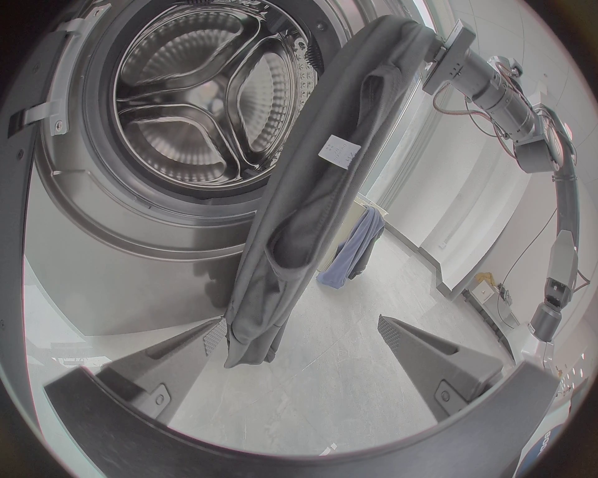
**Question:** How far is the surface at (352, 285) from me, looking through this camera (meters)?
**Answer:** 0.739 meters

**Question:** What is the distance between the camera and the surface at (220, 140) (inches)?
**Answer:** 14.3 inches

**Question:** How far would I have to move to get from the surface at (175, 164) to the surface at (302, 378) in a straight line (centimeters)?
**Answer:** 63.1 centimeters

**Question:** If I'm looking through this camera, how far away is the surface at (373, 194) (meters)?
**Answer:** 1.706 meters

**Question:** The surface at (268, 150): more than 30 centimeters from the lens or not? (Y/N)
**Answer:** Y

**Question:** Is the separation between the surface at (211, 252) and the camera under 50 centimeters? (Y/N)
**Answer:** Y

